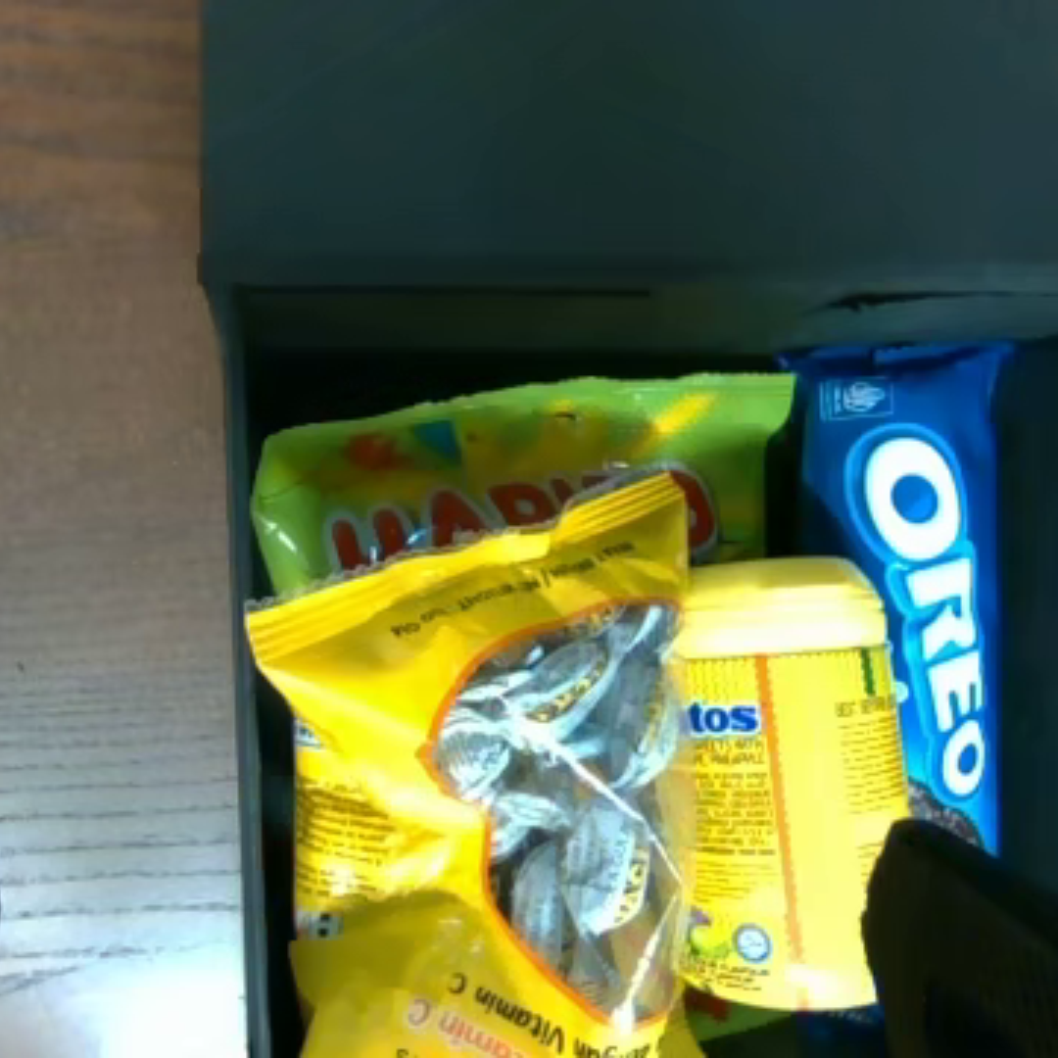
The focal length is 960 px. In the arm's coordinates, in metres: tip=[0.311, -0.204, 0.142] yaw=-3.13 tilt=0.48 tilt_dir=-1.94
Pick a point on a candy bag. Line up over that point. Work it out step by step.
Candy bag: pixel (486, 736)
Going straight down, the gripper lands at: (354, 750)
Error right in the image ≈ 0.021 m
Error up in the image ≈ 0.002 m
Image right, in the arm's axes = (cos(yaw), sin(yaw)) = (cos(-3.13), sin(-3.13)) = (-1.000, -0.012)
Image up, in the arm's axes = (-sin(yaw), cos(yaw)) = (0.012, -1.000)
Move = error right · image right + error up · image up = 0.021 · (-1.000, -0.012) + 0.002 · (0.012, -1.000) = (-0.021, -0.002) m
New position = tip + move = (0.311, -0.204) + (-0.021, -0.002) = (0.290, -0.206) m
Length of the move = √((-0.021)² + (-0.002)²) = 0.021 m
Already lined up (within 0.02 m)? 0.021 ≥ 0.02, so no
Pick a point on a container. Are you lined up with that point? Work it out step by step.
Container: pixel (650, 133)
Going straight down, the gripper lands at: (354, 750)
Error right in the image ≈ 0.057 m
Error up in the image ≈ 0.106 m
Image right, in the arm's axes = (cos(yaw), sin(yaw)) = (cos(-3.13), sin(-3.13)) = (-1.000, -0.012)
Image up, in the arm's axes = (-sin(yaw), cos(yaw)) = (0.012, -1.000)
Move = error right · image right + error up · image up = 0.057 · (-1.000, -0.012) + 0.106 · (0.012, -1.000) = (-0.056, -0.107) m
New position = tip + move = (0.311, -0.204) + (-0.056, -0.107) = (0.255, -0.311) m
Length of the move = √((-0.056)² + (-0.107)²) = 0.121 m
Lined up (within 0.02 m)? 0.121 ≥ 0.02, so no
